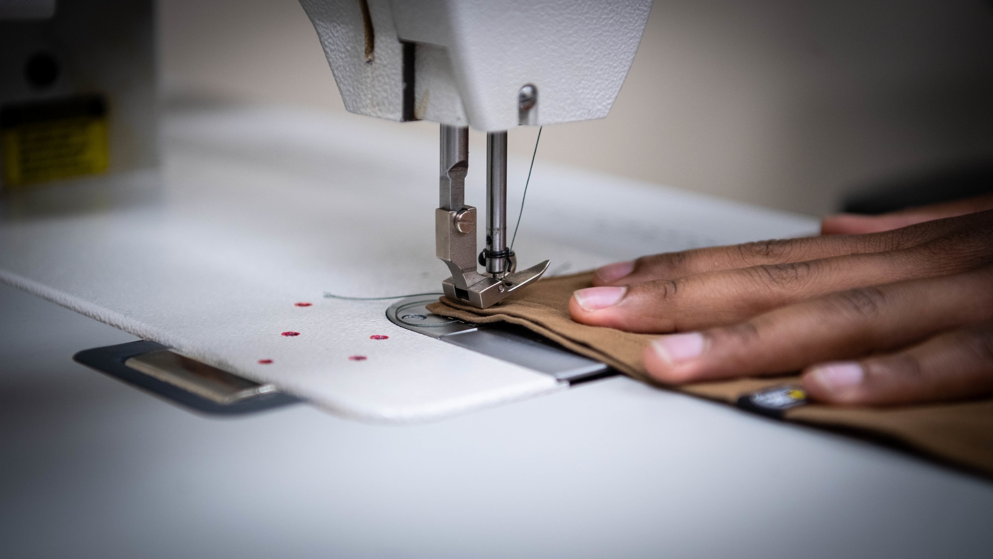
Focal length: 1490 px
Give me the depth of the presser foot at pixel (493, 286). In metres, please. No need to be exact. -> 0.37 metres
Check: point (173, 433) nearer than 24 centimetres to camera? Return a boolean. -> false
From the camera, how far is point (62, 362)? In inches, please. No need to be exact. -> 14 inches
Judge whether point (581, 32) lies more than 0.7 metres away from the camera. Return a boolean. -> false
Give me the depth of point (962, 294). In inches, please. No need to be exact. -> 13 inches
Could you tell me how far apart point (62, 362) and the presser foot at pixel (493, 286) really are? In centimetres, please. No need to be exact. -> 11 centimetres
